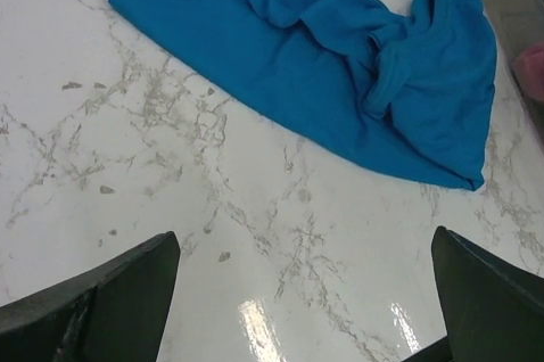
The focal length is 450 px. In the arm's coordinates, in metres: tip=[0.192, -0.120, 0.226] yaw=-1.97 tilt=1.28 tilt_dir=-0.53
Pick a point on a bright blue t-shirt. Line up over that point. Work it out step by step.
Bright blue t-shirt: pixel (314, 71)
Going straight down, the gripper lands at: (196, 310)
Error right in the picture ≈ 0.096 m
Error up in the picture ≈ 0.237 m
Picture right, in the arm's axes = (cos(yaw), sin(yaw)) = (cos(-1.97), sin(-1.97)) = (-0.389, -0.921)
Picture up, in the arm's axes = (-sin(yaw), cos(yaw)) = (0.921, -0.389)
Move = error right * picture right + error up * picture up = 0.096 * (-0.389, -0.921) + 0.237 * (0.921, -0.389) = (0.181, -0.181) m
Target = tip + move = (0.192, -0.120) + (0.181, -0.181) = (0.373, -0.301) m
Distance to move = sqrt(0.181^2 + (-0.181)^2) = 0.256 m
Already lined up (within 0.02 m)? 0.256 >= 0.02, so no
